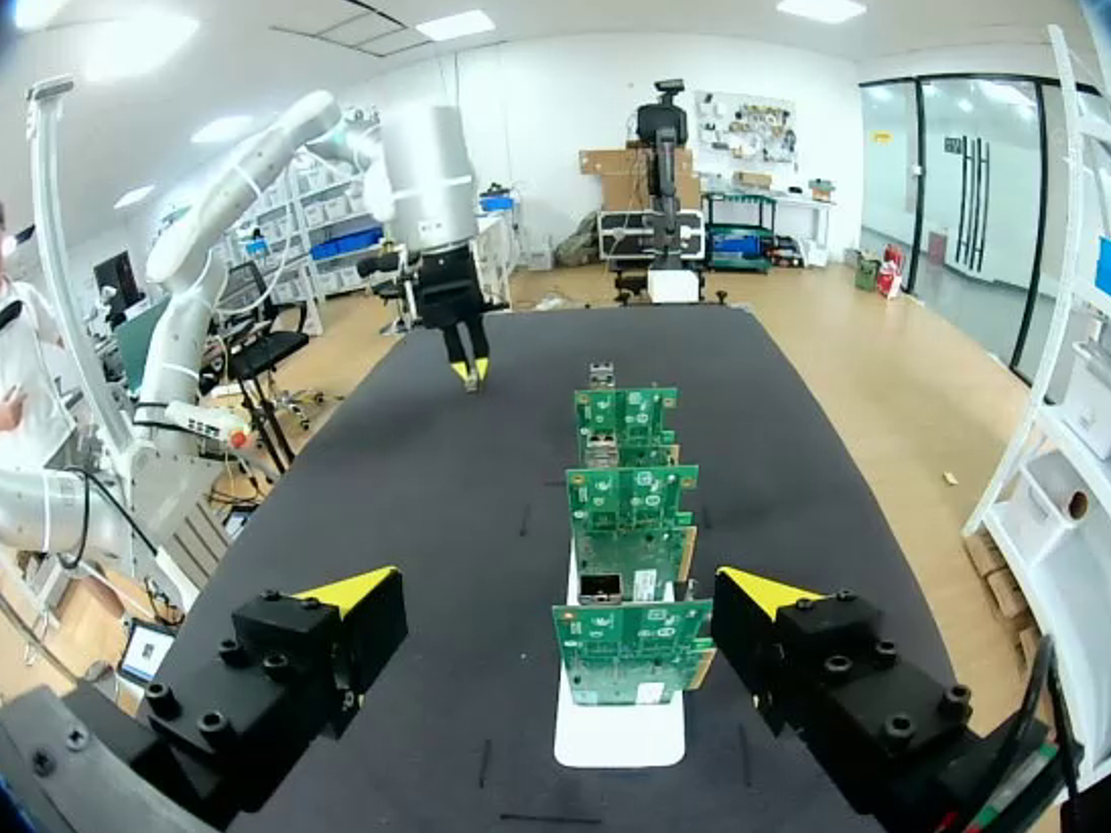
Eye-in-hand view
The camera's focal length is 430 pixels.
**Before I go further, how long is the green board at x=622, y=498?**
6cm

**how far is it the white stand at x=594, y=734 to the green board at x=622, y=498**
15cm

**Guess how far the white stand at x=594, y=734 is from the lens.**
21cm

